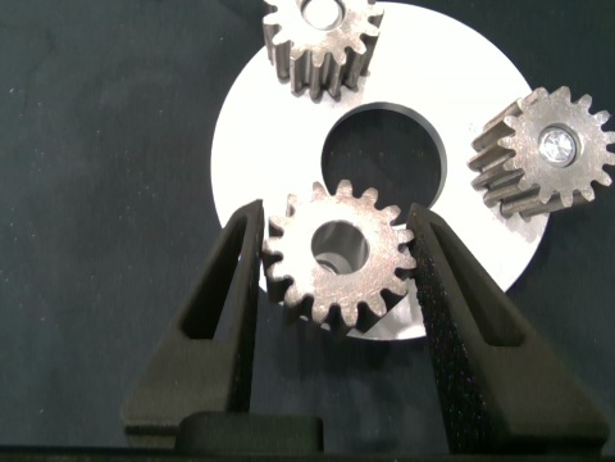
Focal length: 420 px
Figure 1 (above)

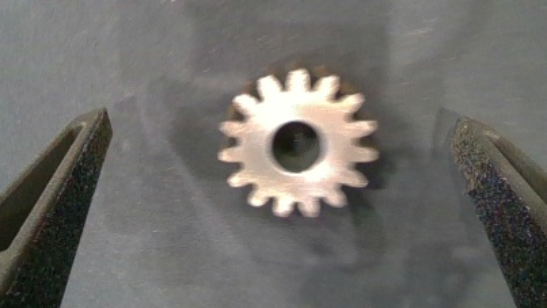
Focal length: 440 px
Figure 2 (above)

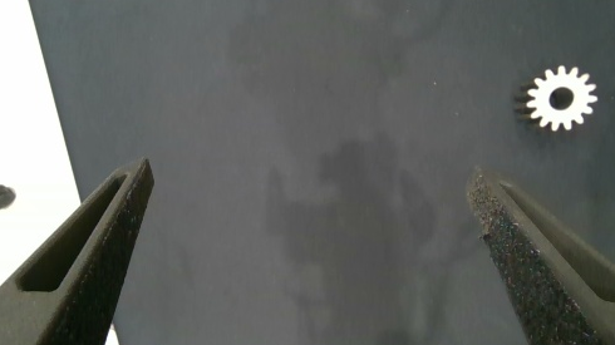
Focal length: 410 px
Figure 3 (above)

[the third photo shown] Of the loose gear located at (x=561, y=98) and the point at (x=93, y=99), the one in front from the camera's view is the loose gear located at (x=561, y=98).
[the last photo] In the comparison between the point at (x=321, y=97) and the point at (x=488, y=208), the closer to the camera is the point at (x=488, y=208).
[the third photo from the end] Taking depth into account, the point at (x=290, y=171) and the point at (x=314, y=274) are 3 inches apart.
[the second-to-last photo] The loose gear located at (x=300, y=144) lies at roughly 5 inches from the camera.
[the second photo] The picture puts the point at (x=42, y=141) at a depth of 6 inches.
